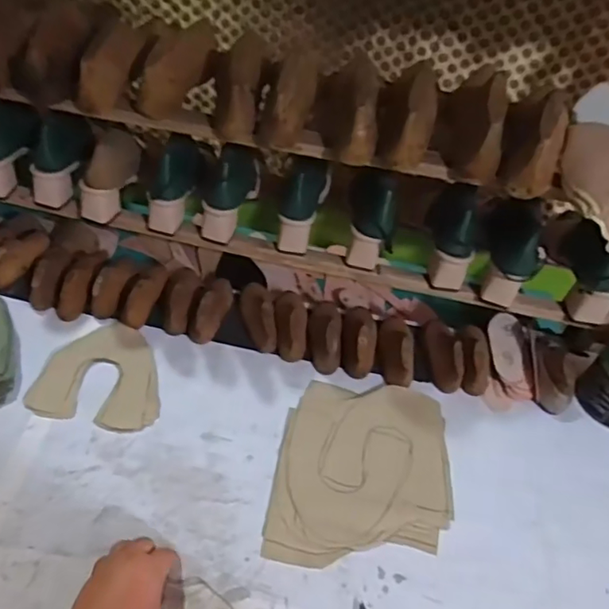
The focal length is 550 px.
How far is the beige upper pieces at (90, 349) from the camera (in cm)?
79.9
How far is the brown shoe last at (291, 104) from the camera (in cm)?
72.6
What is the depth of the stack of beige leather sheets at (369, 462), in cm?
72.5
